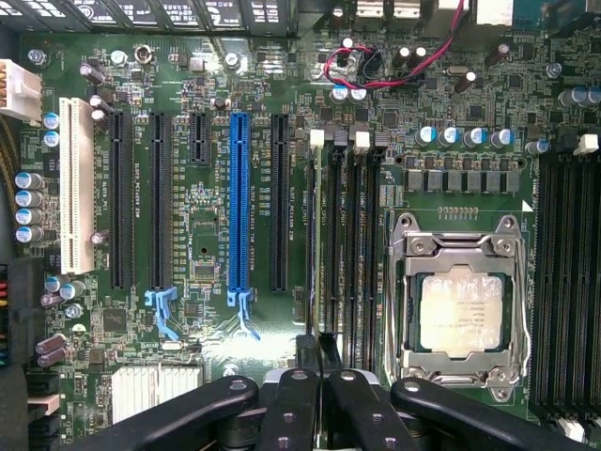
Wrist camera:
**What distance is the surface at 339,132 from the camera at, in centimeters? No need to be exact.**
18

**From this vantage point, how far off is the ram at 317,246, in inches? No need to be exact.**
8

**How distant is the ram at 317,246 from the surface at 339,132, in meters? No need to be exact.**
0.06

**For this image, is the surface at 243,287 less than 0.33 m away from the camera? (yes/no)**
Yes.

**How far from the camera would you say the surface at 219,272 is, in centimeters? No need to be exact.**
20

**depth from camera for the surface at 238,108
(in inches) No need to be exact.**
8

